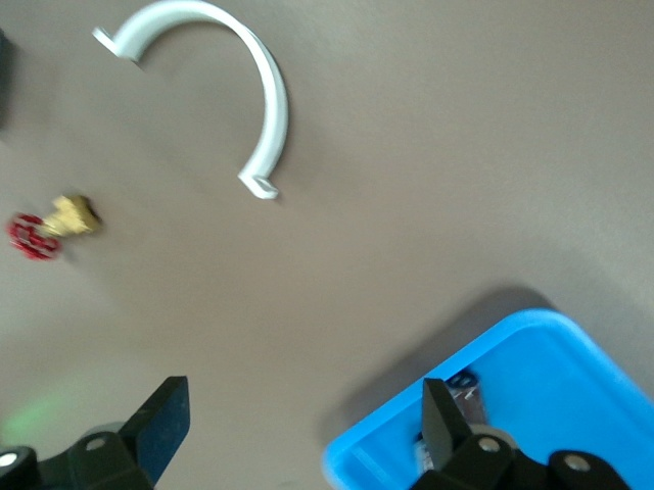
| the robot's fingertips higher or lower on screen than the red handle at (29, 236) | Lower |
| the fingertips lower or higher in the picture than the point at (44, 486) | Higher |
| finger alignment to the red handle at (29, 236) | Left: 11.5 inches and up: 2.2 inches |
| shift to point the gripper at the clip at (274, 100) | Left: 1.3 inches and up: 6.5 inches |
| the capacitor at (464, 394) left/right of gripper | Right |
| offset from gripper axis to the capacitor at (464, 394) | Right: 4.8 inches and down: 2.9 inches |
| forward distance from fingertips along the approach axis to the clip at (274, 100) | 6.3 inches |
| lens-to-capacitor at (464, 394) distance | 12.9 inches |
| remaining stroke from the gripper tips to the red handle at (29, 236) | 9.2 inches |
